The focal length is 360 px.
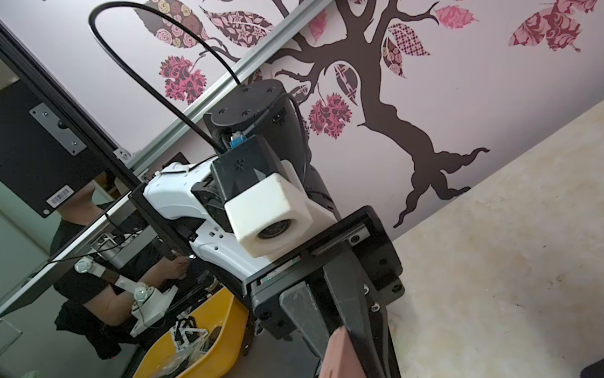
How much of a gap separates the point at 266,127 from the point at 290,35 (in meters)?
0.45

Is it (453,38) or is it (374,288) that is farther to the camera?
(453,38)

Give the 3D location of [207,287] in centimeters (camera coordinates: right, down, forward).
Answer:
(-25.7, 25.4, 101.9)

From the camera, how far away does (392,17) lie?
0.67m

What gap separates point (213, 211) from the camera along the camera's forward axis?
339 mm

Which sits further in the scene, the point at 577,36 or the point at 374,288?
the point at 577,36

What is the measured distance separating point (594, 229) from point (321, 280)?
0.44 metres

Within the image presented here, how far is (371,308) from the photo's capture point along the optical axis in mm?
224

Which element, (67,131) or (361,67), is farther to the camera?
(67,131)

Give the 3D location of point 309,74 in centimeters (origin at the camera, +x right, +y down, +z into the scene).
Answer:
(1.7, -20.5, 70.9)

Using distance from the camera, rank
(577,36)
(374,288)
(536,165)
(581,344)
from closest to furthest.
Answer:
(374,288) < (581,344) < (536,165) < (577,36)

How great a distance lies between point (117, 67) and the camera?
721mm

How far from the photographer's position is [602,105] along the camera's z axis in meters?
0.62

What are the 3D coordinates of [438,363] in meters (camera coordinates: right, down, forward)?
(0.183, 0.218, 0.459)

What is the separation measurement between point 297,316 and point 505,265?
0.42m

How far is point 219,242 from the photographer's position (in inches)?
21.65

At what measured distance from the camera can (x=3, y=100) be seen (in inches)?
32.39

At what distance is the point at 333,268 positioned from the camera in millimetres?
216

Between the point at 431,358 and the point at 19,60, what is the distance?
2.712 ft

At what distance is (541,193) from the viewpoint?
1.835 ft

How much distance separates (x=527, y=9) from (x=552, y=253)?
0.44 m

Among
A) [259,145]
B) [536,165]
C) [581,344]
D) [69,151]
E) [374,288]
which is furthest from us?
[69,151]

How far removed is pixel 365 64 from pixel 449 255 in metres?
0.37
